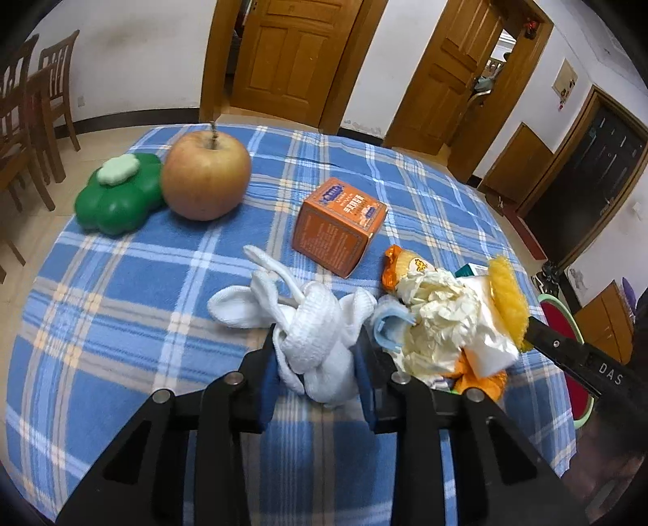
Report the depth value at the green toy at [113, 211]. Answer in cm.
12.9
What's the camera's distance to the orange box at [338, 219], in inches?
5.8
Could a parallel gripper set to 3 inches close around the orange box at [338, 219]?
yes
